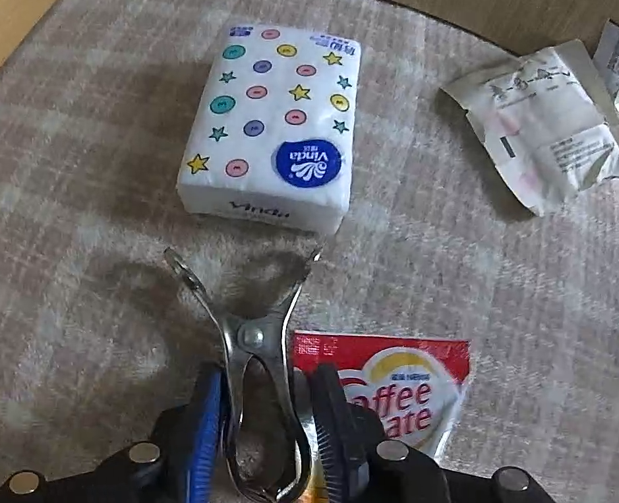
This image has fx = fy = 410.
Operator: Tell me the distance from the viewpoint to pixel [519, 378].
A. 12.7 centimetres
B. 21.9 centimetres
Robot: A.
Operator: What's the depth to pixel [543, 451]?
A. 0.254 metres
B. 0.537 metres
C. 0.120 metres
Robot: C.
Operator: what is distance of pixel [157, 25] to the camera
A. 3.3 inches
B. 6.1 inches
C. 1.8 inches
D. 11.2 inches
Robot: B.
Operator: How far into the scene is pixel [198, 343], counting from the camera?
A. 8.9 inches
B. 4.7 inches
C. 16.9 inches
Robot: B.
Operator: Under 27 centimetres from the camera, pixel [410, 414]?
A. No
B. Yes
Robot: B.
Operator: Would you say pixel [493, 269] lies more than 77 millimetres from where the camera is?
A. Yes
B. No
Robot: A.
